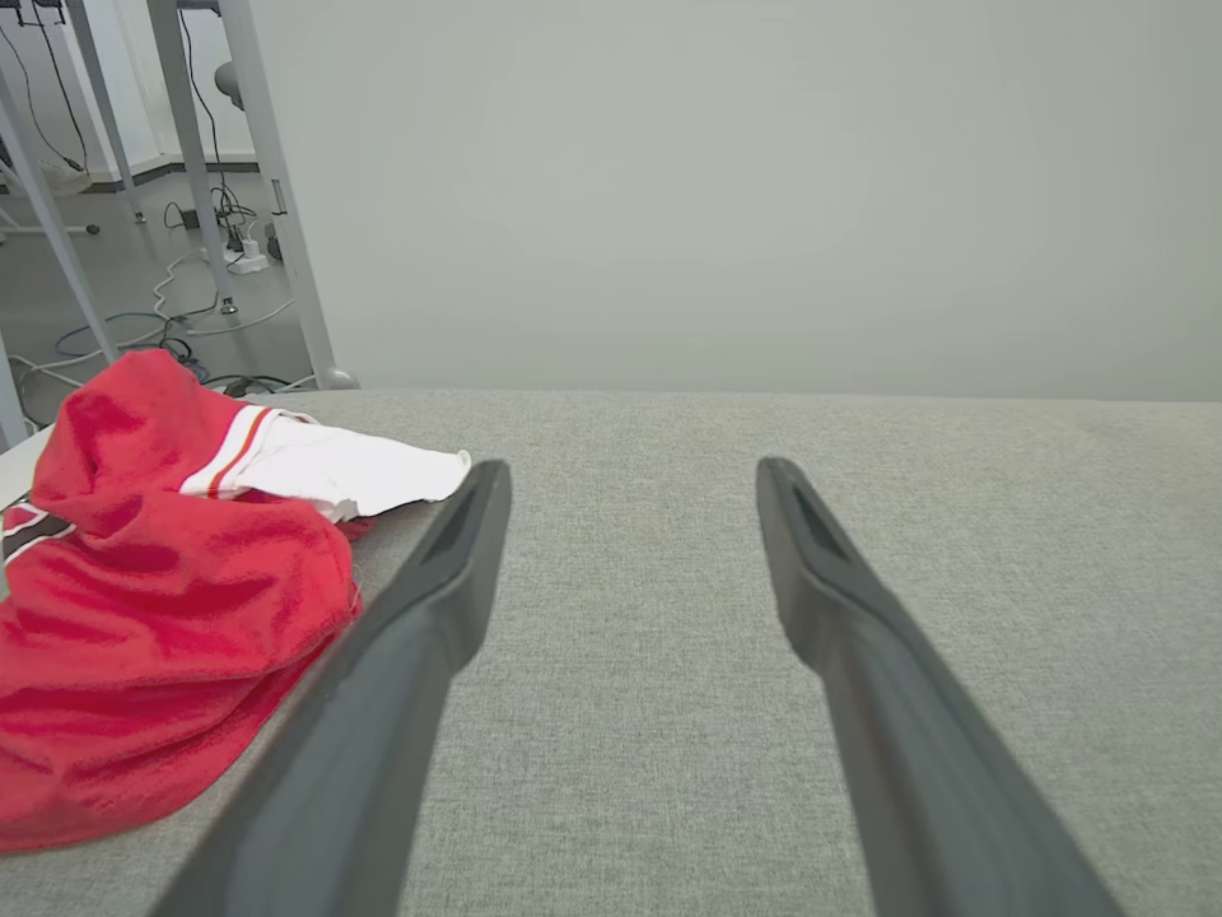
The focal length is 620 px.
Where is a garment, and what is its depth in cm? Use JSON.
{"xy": [145, 597], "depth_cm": 22.3}
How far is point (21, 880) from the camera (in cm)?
19.0
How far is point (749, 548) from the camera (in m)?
0.312
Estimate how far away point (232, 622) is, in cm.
22.7
